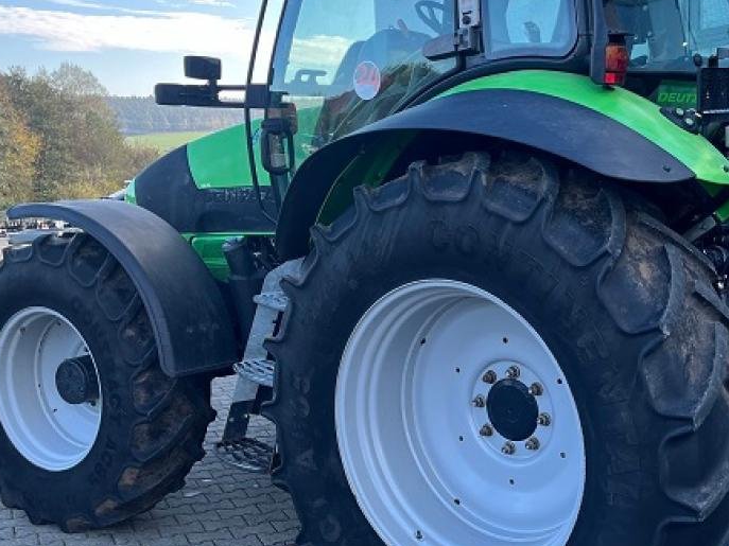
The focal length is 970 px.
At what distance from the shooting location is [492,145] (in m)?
2.80

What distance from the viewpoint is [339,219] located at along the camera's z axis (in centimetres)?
298

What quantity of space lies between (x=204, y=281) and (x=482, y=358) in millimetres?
1397

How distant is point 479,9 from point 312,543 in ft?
5.82

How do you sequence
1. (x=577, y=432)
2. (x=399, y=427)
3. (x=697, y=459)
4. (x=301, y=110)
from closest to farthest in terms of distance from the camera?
(x=697, y=459) → (x=577, y=432) → (x=399, y=427) → (x=301, y=110)

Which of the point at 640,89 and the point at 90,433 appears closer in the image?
the point at 640,89

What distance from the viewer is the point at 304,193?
11.2ft

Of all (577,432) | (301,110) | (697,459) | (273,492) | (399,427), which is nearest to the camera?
(697,459)

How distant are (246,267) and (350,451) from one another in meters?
1.34

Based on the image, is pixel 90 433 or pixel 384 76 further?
pixel 90 433

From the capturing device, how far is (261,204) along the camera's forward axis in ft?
13.7

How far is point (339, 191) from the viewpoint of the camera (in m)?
3.42

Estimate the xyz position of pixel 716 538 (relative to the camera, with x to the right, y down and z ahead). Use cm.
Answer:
(86, 65, 233)

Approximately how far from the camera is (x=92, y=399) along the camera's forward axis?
418 centimetres

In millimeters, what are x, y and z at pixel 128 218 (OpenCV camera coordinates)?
(-948, -224, 4055)

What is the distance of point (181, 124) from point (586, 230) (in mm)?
2876

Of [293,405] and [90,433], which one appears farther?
[90,433]

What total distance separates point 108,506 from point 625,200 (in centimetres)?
246

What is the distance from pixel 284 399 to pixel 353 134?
87 centimetres

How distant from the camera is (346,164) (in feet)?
10.8

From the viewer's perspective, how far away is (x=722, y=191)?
2782 millimetres

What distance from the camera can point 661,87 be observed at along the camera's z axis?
3.17m

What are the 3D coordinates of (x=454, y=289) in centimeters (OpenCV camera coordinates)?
(26, 5, 277)
